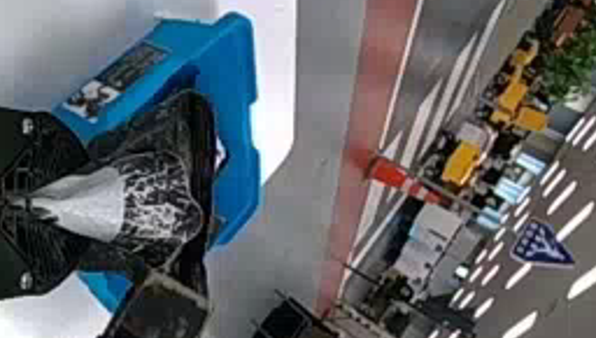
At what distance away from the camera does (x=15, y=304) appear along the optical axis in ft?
1.480

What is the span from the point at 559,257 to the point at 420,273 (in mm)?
5180

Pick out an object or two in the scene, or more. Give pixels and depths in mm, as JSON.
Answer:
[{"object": "plant", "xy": [580, 59], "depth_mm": 9967}, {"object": "blue sign", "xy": [543, 243], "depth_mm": 4712}, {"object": "cone", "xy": [387, 171], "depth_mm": 5128}]

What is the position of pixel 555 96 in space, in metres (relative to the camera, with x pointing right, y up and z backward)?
(4.867, 1.357, -10.215)

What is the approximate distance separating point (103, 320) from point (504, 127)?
10205 millimetres

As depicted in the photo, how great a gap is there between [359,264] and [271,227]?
179.79 inches

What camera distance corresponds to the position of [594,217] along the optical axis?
7095 mm

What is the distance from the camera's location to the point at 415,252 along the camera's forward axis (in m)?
9.472

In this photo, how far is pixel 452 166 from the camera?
8.773 m

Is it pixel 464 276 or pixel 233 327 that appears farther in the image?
pixel 464 276

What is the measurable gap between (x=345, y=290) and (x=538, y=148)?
5.147 metres

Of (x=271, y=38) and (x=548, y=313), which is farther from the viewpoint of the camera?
(x=548, y=313)

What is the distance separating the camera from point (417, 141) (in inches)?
269.78

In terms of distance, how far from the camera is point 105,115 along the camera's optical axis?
0.349 metres

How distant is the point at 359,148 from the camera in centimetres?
460.6

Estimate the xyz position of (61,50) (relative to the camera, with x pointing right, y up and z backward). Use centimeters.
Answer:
(-17.8, 9.0, -36.9)

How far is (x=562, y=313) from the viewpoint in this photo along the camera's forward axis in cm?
600.8

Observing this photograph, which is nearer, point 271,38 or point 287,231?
point 271,38
